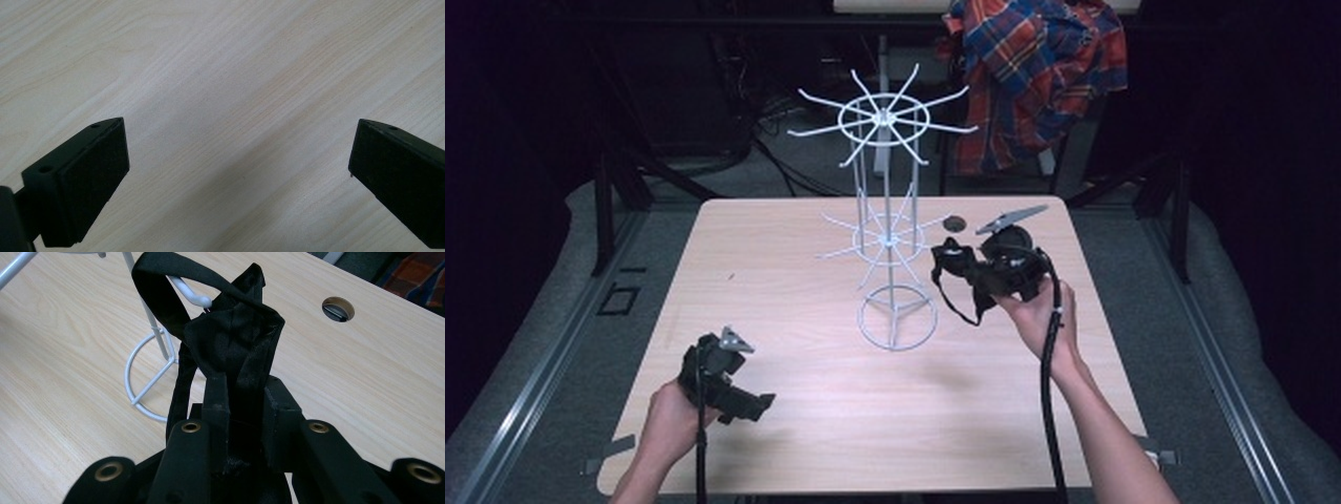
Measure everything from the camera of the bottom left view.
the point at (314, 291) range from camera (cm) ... 35.8
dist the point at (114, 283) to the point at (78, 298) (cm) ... 5.9
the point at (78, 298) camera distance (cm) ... 34.4
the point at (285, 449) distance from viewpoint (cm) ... 7.9
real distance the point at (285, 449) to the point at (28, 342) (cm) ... 37.8
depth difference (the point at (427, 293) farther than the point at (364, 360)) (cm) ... 54.1
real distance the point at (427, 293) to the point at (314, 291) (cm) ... 81.5
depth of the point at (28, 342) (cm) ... 31.2
